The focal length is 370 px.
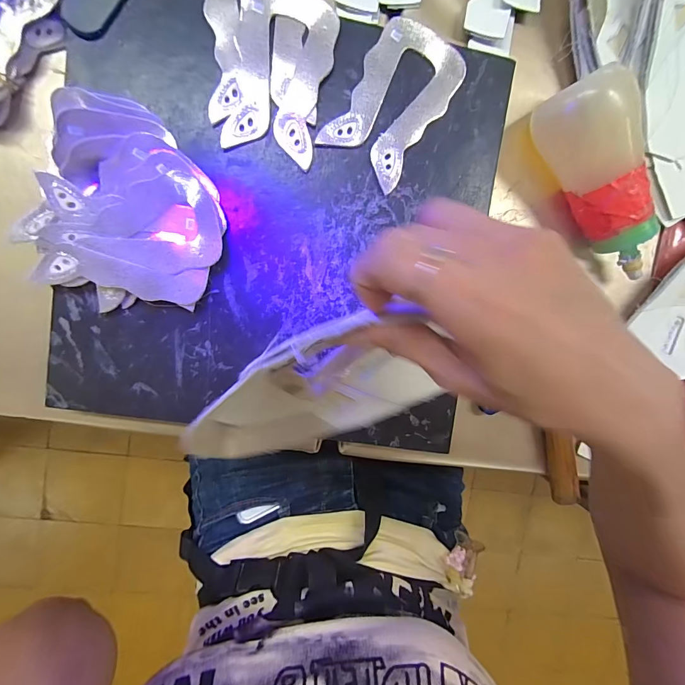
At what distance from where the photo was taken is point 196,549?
39.0 cm

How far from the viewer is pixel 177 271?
0.258 meters

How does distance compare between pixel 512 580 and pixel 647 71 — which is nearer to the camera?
pixel 647 71

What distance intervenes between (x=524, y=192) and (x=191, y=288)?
27.7cm

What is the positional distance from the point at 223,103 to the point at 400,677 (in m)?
0.363

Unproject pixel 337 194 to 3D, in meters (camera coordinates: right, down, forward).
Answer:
(-0.004, -0.110, 0.270)

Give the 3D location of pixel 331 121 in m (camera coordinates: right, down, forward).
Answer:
(-0.008, -0.159, 0.262)

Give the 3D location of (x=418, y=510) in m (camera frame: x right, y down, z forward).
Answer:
(0.081, 0.177, 0.393)

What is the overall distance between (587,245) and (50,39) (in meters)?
0.439

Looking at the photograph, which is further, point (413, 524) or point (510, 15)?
point (413, 524)

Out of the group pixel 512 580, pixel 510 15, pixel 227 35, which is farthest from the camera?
pixel 512 580

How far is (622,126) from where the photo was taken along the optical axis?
9.82 inches

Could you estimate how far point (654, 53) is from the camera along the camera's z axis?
0.892 feet

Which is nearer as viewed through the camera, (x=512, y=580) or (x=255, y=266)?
(x=255, y=266)

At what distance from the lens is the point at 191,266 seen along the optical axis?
0.258 m

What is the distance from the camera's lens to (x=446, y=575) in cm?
37.7

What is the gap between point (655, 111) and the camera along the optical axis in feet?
0.957

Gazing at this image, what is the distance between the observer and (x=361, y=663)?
0.204m

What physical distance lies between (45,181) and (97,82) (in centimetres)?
7.7

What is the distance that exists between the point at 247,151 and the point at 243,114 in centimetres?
2.4

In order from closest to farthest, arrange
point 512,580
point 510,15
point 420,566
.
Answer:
point 510,15 → point 420,566 → point 512,580

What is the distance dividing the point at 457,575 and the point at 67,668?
0.322 metres

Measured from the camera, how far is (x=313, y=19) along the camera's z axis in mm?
250
